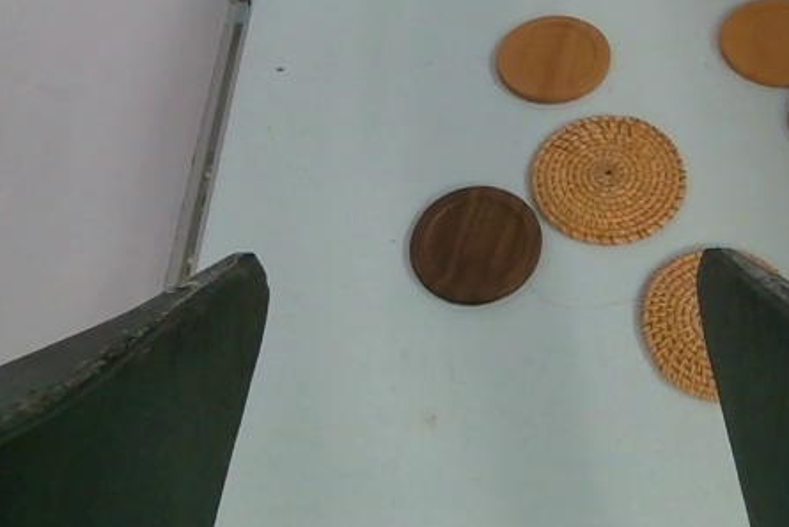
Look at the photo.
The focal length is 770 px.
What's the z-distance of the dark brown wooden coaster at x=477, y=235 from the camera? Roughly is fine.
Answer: about 52 centimetres
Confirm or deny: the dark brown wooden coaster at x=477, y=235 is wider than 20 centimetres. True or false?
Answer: false
